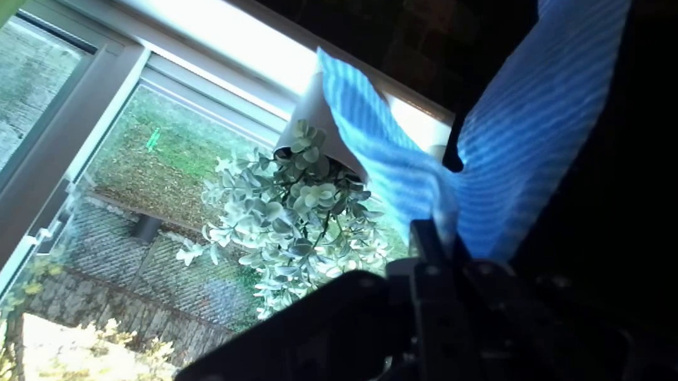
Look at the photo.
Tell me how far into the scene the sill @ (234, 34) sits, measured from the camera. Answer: 18.1 in
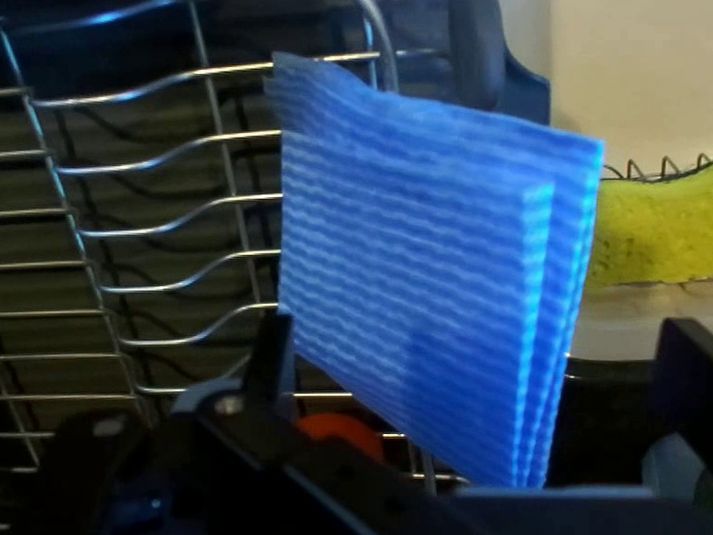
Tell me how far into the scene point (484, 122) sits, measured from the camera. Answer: 7.9 in
